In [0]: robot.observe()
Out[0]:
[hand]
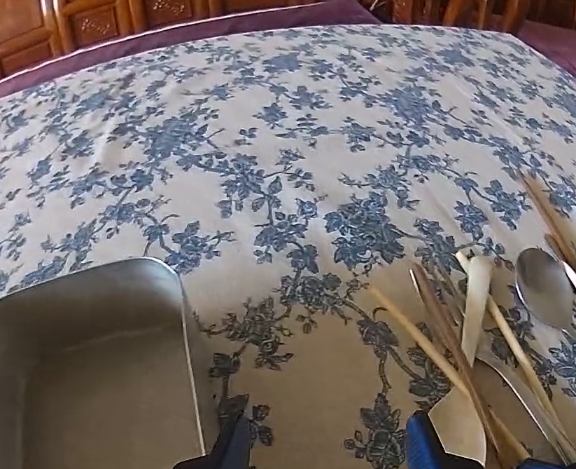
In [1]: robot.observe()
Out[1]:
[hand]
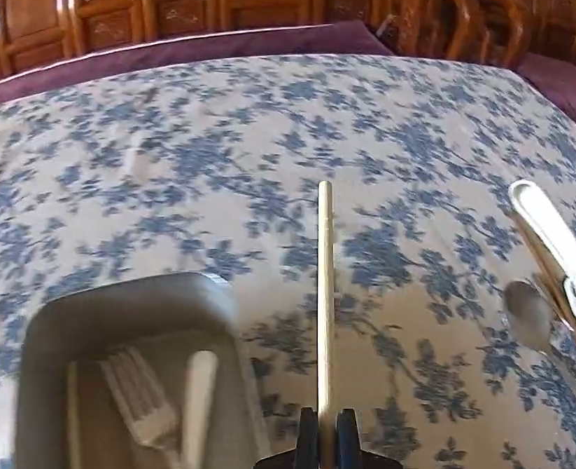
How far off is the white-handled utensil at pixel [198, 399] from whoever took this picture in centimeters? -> The white-handled utensil at pixel [198, 399] has a depth from the camera of 22.2 cm.
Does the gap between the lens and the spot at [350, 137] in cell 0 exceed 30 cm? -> Yep
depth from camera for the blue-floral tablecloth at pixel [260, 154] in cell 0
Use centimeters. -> From where the picture was taken, the blue-floral tablecloth at pixel [260, 154] in cell 0 is about 34.7 cm away.
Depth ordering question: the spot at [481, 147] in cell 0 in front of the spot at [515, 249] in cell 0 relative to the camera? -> Nope
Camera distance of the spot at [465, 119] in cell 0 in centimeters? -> The picture puts the spot at [465, 119] in cell 0 at a depth of 39.2 cm.
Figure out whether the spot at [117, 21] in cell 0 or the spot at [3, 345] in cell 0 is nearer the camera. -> When the spot at [3, 345] in cell 0 and the spot at [117, 21] in cell 0 are compared by distance to the camera, the closer is the spot at [3, 345] in cell 0.
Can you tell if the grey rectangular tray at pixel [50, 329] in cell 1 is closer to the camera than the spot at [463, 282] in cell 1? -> Yep
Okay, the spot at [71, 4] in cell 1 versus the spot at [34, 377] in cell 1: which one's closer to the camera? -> In the comparison between the spot at [71, 4] in cell 1 and the spot at [34, 377] in cell 1, the closer to the camera is the spot at [34, 377] in cell 1.
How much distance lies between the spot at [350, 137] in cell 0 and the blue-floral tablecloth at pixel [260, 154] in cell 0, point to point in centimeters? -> The estimated distance from the blue-floral tablecloth at pixel [260, 154] in cell 0 to the spot at [350, 137] in cell 0 is 7.8 cm.
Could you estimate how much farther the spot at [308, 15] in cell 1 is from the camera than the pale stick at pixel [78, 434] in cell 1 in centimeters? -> Depth-wise, the spot at [308, 15] in cell 1 exceeds the pale stick at pixel [78, 434] in cell 1 by 97.5 cm.
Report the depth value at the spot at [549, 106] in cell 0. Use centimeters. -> The depth of the spot at [549, 106] in cell 0 is 43.1 cm.
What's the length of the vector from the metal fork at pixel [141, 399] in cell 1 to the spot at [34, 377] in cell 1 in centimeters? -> The spot at [34, 377] in cell 1 lies at a distance from the metal fork at pixel [141, 399] in cell 1 of about 6.5 cm.
